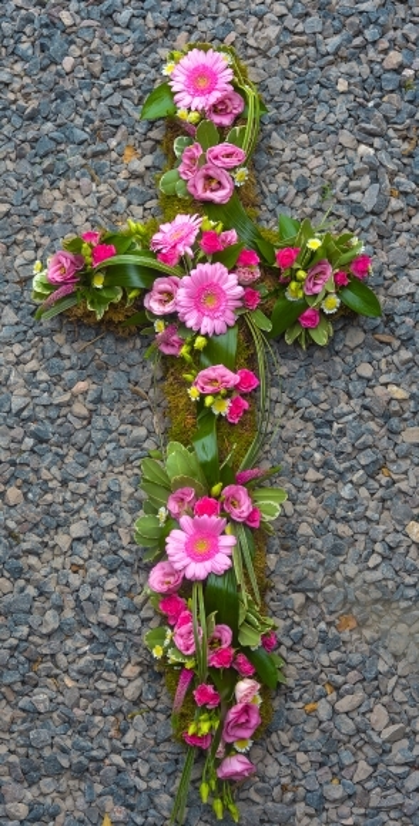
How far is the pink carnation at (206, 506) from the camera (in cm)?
206.1
